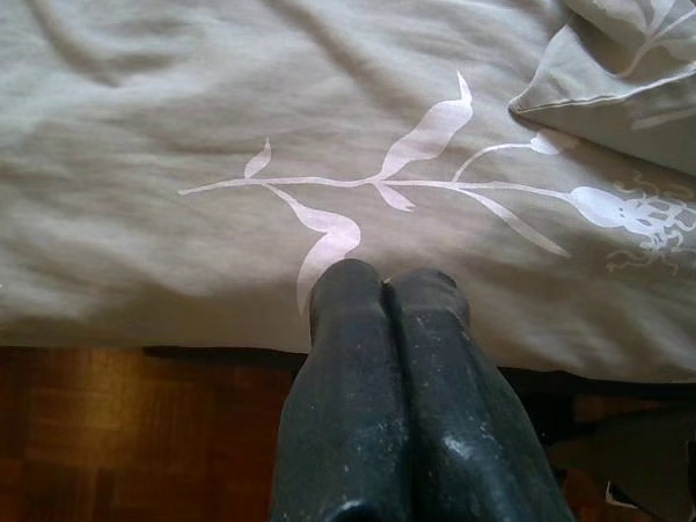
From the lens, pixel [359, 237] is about 22.5 centimeters away.
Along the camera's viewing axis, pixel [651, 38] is 20.6 centimeters out.
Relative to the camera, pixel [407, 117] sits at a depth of 22.7 centimeters.
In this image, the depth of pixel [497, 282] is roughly 23.2 centimeters.
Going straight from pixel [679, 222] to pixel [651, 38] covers 8.6 centimeters.
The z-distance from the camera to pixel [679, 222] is 22.3 centimeters.
